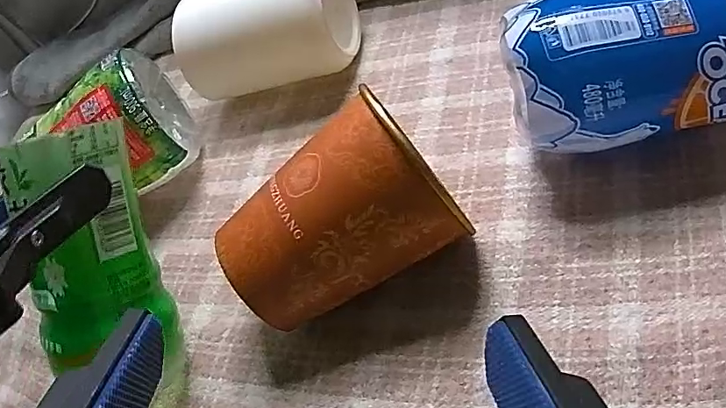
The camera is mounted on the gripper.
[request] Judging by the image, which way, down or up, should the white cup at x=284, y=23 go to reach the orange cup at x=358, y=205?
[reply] down
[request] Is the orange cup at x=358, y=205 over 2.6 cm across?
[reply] yes
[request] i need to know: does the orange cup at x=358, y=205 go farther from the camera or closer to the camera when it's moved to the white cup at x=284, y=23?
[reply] farther
